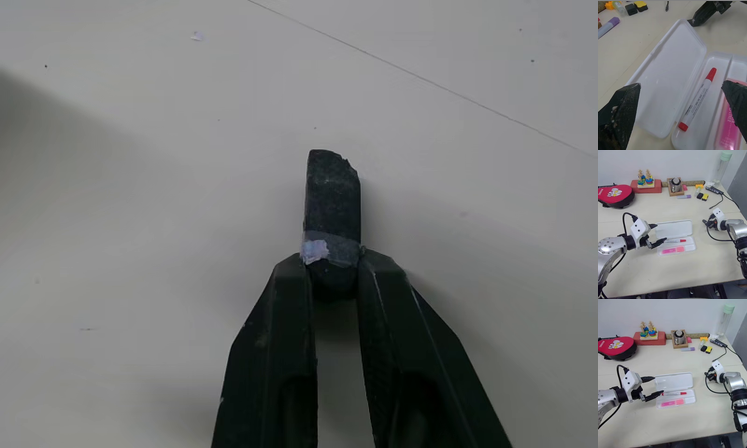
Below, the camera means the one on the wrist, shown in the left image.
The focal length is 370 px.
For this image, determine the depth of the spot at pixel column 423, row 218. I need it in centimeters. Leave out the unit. 11.2
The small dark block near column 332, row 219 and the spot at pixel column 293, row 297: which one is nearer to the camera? spot at pixel column 293, row 297
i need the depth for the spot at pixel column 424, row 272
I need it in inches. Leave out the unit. 4.1
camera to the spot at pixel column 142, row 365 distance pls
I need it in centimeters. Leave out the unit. 9.3
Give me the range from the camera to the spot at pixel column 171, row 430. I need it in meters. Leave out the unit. 0.087
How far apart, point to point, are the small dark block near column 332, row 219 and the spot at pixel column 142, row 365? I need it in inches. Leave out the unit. 2.4
